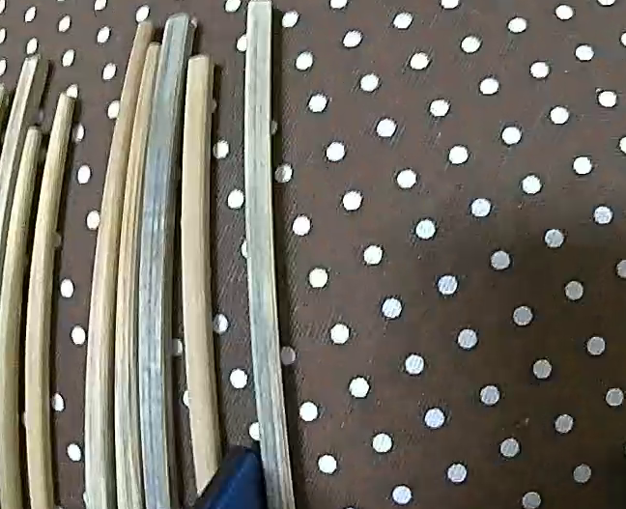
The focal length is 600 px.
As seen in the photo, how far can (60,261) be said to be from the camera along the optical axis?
0.332 ft

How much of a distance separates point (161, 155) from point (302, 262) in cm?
3.1

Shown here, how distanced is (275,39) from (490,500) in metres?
0.08

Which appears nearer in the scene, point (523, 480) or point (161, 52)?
point (523, 480)

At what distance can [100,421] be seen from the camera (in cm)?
9.2

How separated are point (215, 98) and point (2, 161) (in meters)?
0.05

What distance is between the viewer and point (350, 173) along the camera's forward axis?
9.2 centimetres

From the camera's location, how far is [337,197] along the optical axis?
3.61 inches

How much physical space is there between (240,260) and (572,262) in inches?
2.01

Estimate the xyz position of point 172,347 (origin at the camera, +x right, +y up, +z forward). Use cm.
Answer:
(-2.3, -1.4, 9.4)

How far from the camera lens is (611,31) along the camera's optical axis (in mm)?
87

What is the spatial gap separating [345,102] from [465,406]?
51mm

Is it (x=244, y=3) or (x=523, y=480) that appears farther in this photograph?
(x=244, y=3)

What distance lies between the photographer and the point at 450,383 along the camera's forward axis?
0.08 m

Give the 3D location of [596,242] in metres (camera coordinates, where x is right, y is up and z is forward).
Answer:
(0.042, 0.002, 0.082)

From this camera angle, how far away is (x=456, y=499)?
80mm

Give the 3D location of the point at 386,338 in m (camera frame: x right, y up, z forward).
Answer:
(0.011, -0.012, 0.086)

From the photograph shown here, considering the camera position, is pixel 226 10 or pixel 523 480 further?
pixel 226 10

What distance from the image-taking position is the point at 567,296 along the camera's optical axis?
0.268 feet

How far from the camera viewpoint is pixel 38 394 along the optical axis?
9.5 cm
